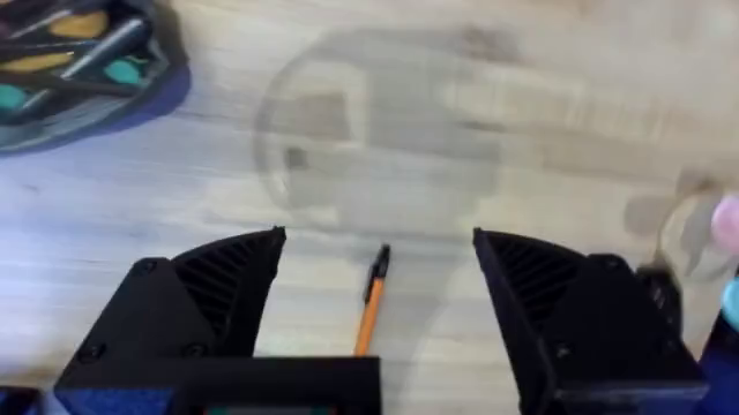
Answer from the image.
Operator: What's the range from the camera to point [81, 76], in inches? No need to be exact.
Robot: 12
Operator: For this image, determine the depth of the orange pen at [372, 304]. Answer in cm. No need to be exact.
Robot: 42
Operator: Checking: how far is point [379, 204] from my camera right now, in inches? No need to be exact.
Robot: 16
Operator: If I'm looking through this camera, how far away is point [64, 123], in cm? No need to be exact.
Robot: 31
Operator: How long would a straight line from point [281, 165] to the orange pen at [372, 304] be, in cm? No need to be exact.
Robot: 16
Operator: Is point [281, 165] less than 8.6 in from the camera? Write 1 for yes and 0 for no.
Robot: 0
